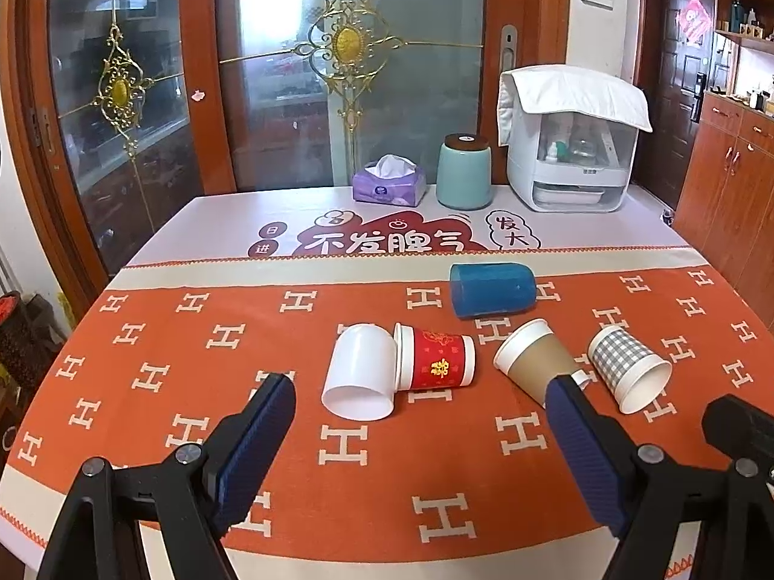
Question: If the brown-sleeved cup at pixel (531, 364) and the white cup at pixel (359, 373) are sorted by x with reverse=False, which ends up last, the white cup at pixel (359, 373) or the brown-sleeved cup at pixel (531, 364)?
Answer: the brown-sleeved cup

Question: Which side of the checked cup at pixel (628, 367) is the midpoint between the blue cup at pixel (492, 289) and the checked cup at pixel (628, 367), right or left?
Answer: left

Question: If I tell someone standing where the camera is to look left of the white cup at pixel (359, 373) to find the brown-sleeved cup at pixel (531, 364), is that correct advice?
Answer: no

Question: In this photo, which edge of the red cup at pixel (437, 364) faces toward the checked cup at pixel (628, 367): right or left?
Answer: right

